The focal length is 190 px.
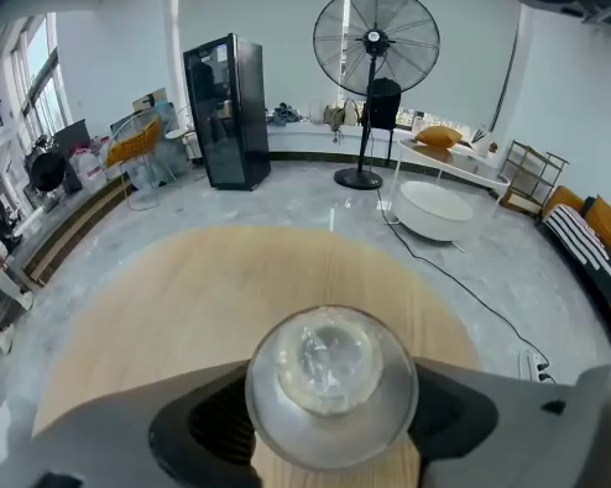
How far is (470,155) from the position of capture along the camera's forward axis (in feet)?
4.892

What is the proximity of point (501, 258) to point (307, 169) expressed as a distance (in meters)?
1.742

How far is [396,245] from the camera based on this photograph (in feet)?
3.046

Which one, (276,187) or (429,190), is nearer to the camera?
(429,190)

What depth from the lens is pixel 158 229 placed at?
117.2cm

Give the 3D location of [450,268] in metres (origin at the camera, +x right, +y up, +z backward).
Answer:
(0.736, -0.111, -0.780)

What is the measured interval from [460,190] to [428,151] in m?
1.307

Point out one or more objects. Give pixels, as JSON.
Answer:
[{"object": "container", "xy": [330, 387]}]

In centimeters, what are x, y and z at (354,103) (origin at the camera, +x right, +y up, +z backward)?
(43.3, 138.5, -157.9)

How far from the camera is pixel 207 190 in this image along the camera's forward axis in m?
1.545

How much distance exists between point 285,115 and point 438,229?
1.766 m

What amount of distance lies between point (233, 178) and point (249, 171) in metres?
0.146

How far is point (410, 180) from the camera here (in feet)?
5.427

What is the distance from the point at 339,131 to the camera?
169.8cm

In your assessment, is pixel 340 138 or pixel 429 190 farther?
pixel 340 138

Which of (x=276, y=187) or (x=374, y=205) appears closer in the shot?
(x=374, y=205)

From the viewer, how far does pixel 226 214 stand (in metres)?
1.221

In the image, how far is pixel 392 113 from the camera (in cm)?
148.9
